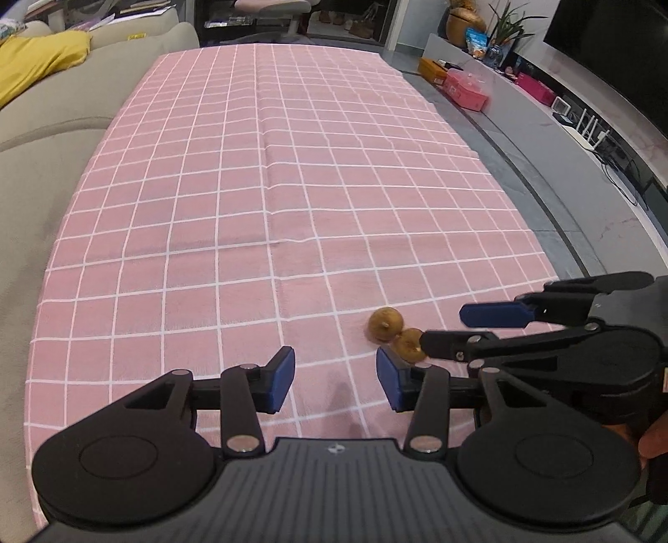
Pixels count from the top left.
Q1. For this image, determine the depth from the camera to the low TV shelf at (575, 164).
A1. Approximately 113.7 centimeters.

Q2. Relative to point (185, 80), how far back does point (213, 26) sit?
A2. That's about 119.2 centimeters.

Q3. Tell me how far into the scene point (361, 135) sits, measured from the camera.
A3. 41.7 centimeters or so.

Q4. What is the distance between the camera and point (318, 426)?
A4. It's 20.0 centimeters away.

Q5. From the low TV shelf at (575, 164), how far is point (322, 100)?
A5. That's roughly 141.4 centimeters.

